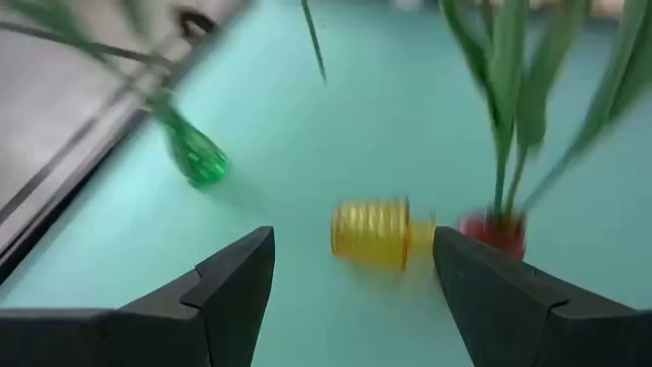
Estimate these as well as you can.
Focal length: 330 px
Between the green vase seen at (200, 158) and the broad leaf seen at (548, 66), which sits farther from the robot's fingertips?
The green vase
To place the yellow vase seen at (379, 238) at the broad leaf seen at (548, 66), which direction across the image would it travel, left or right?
Right
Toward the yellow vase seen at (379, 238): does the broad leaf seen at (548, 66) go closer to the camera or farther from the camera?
Farther
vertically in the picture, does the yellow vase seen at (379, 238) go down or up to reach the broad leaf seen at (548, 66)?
Up
